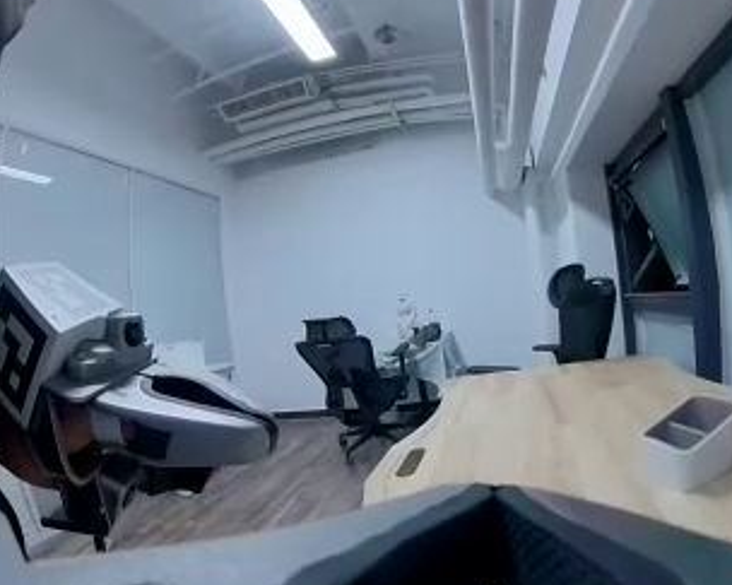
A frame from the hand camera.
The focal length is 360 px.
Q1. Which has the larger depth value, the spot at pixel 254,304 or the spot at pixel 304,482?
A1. The spot at pixel 254,304 sits farther back.

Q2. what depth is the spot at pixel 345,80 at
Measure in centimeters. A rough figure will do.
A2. I'd estimate 335 centimetres.

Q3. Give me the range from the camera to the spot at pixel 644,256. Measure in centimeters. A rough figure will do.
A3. Its depth is about 186 centimetres.

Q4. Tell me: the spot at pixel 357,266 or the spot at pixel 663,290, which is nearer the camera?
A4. The spot at pixel 663,290.

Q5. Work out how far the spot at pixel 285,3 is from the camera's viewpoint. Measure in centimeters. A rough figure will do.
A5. 199 centimetres or so.

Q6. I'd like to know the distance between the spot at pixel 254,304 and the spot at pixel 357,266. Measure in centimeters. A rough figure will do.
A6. The distance is about 121 centimetres.

